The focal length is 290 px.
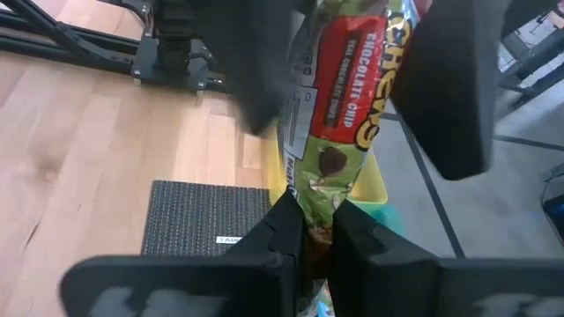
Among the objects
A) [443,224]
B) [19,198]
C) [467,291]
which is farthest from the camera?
[443,224]

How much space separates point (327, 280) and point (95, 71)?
550mm

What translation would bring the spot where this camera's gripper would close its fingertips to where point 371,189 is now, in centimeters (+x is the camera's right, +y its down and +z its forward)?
(14.5, 3.7, 38.2)

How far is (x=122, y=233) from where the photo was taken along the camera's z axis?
0.362 meters

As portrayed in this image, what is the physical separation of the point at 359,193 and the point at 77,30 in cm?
57.6

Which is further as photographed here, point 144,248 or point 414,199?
point 414,199

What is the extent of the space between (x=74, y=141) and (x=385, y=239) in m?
0.472

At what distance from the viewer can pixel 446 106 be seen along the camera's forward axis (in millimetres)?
76

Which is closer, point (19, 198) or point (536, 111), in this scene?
point (19, 198)

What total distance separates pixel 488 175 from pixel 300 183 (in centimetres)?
263.0

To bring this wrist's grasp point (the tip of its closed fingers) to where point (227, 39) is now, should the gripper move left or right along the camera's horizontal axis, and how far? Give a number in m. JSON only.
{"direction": "left", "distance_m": 0.020}

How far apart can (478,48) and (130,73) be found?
21.47 inches

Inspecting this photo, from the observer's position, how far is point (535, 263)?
0.035 metres

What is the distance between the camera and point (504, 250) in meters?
1.775

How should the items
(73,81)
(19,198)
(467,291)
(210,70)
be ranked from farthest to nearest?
1. (210,70)
2. (73,81)
3. (19,198)
4. (467,291)

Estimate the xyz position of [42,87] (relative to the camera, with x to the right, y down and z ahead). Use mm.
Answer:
(-371, -109, 435)

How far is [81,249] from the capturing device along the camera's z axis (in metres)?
0.338

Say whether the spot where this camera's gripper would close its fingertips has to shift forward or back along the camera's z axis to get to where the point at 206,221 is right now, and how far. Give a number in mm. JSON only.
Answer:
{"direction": "forward", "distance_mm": 299}

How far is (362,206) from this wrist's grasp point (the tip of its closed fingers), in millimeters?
358

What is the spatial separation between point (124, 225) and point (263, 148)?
0.822 ft

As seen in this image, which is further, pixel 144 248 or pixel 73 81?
pixel 73 81

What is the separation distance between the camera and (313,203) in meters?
0.081

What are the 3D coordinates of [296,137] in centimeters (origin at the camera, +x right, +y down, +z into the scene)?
(0.4, -0.5, 7.7)

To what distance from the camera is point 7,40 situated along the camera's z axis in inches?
17.44

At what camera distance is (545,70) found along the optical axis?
3.282 m

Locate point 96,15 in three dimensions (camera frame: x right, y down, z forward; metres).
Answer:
(-0.364, -0.280, 0.552)

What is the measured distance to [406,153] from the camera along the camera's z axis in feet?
6.417
